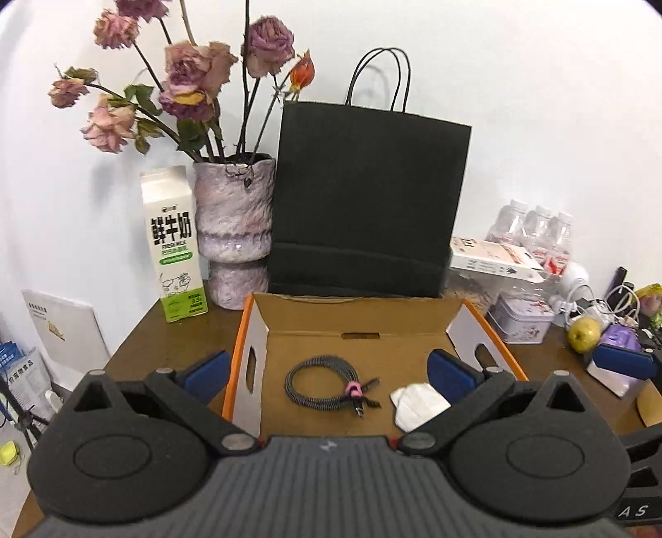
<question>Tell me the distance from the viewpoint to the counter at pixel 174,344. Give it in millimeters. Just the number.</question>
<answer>405</answer>
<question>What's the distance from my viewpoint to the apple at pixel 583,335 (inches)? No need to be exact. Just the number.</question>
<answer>16</answer>
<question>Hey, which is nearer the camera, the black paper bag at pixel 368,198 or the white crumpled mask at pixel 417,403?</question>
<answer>white crumpled mask</answer>
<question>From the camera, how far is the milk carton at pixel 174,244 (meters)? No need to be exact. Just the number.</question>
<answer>0.40</answer>
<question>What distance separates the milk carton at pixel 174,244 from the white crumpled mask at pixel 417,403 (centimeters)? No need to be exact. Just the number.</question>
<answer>38</answer>
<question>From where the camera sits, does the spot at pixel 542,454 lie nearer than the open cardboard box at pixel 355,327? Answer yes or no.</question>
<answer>yes</answer>
